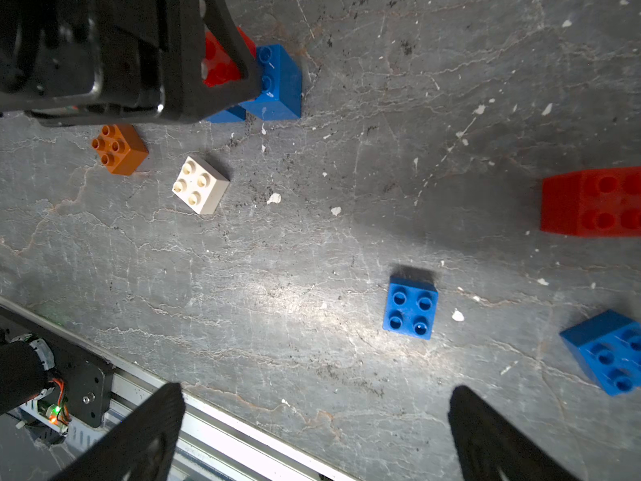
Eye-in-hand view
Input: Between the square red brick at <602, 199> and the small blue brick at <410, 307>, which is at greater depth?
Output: Looks like the small blue brick.
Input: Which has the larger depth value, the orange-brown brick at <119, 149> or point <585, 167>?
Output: Probably the orange-brown brick at <119, 149>.
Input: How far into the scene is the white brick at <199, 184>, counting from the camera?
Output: Approximately 215 mm.
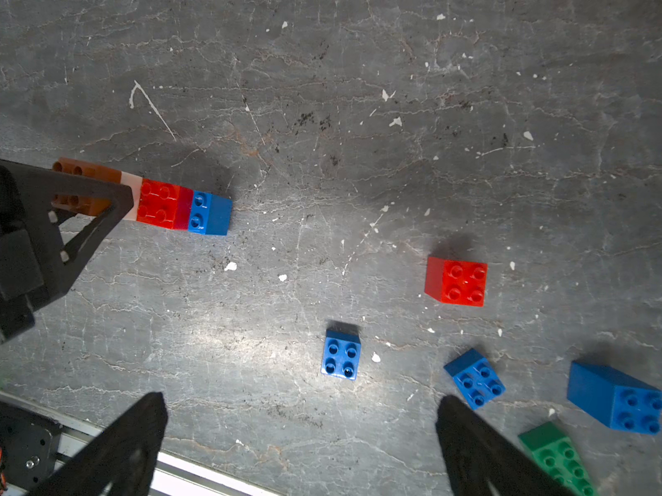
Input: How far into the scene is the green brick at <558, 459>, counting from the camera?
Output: Approximately 250 mm.
